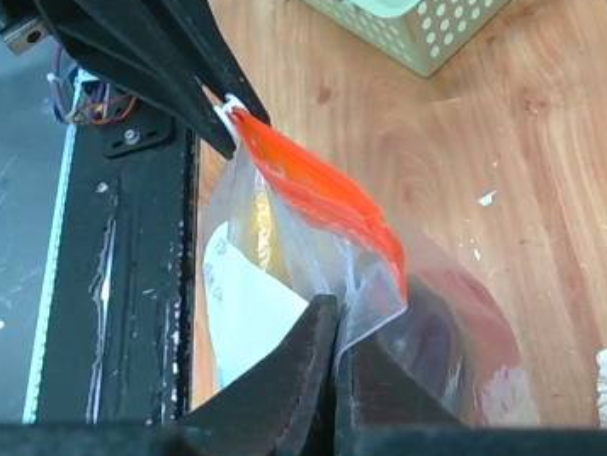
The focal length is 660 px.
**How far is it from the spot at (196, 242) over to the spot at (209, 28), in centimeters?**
roughly 31 cm

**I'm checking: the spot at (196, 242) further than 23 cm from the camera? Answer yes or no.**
yes

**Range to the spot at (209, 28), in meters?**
Looks like 0.24 m.

